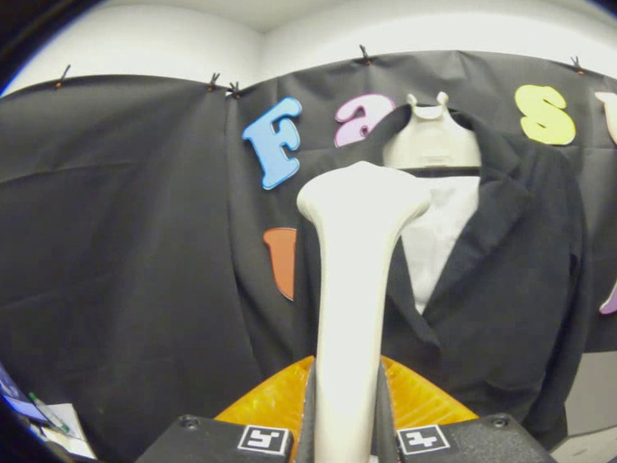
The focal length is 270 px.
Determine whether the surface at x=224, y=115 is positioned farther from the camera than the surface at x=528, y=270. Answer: Yes
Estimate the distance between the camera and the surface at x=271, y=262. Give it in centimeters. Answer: 96.4 cm
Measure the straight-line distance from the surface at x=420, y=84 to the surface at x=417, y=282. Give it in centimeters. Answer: 74.3 cm
